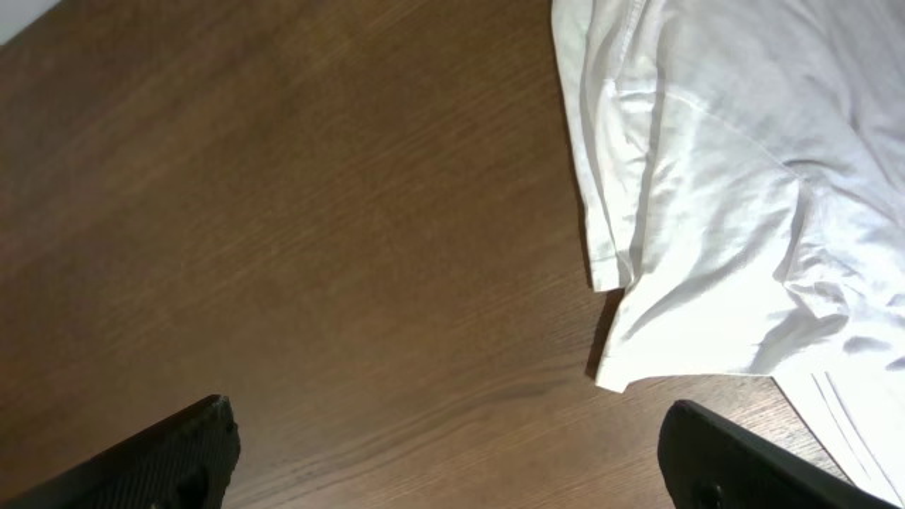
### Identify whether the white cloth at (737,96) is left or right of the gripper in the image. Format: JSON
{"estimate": "right"}

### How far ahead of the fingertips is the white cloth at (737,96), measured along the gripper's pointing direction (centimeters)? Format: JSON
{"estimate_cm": 22.7}

